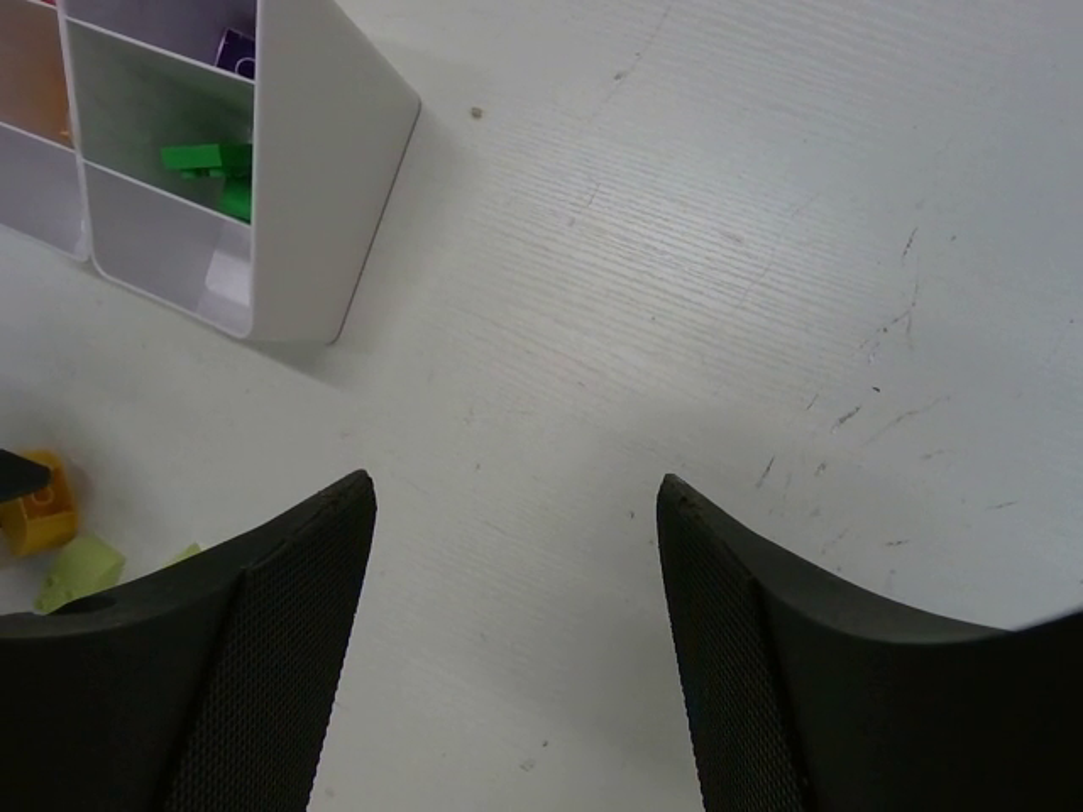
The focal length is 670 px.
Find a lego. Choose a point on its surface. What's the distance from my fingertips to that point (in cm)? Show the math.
Where the fingertips would meet: pixel (513, 489), depth ≈ 14.9 cm
Lego: pixel (88, 565), depth ≈ 38.5 cm
Ahead = object depth - fingertip depth = 38.5 - 14.9 = 23.6 cm
Right of the fingertips ≈ -26.0 cm
Down from the fingertips ≈ 7.1 cm
Distance = √(ahead² + right² + down²) = √(23.6² + (-26.0)² + 7.1²) = 35.8 cm
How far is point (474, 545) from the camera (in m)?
0.344
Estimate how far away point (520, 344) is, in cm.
33.5
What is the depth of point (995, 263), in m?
0.282
